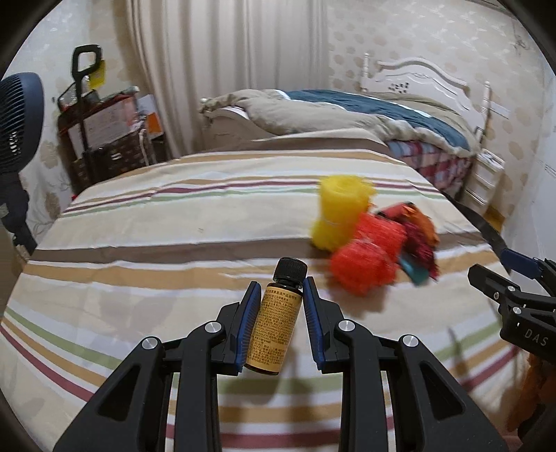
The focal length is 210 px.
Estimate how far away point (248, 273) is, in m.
0.188
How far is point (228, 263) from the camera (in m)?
0.196
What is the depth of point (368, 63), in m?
1.839
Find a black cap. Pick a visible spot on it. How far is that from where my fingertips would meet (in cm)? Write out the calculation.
Where the fingertips would meet: at (278, 289), depth ≈ 13.1 cm
Black cap: at (290, 269), depth ≈ 12.8 cm
Ahead = object depth − fingertip depth = 12.8 − 13.1 = -0.3 cm
Right of the fingertips ≈ 0.7 cm
Down from the fingertips ≈ -1.3 cm
Distance = √(ahead² + right² + down²) = √((-0.3)² + 0.7² + (-1.3)²) = 1.5 cm
